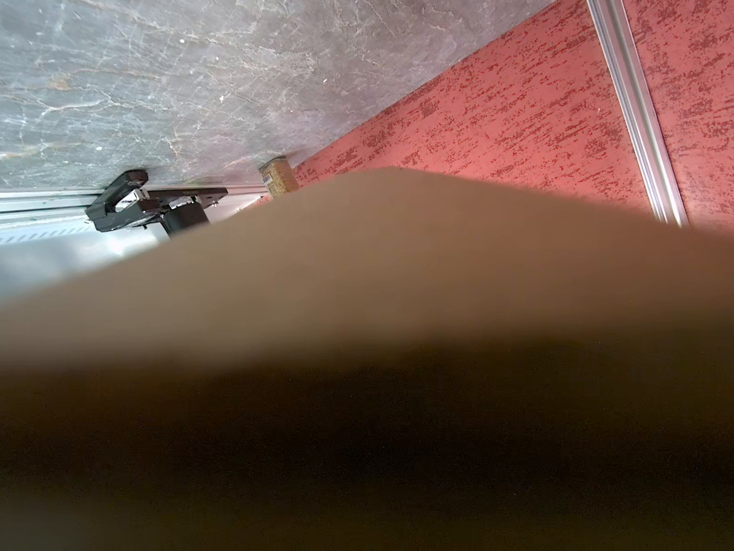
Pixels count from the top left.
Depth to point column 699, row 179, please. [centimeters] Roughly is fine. Around 54 cm.
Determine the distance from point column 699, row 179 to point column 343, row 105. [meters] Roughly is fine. Around 0.62 m.
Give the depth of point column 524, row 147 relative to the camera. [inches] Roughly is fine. Around 26 in.
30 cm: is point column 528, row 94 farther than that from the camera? Yes.
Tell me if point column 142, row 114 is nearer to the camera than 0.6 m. Yes.
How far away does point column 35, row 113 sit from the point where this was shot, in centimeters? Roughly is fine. Around 22 cm.
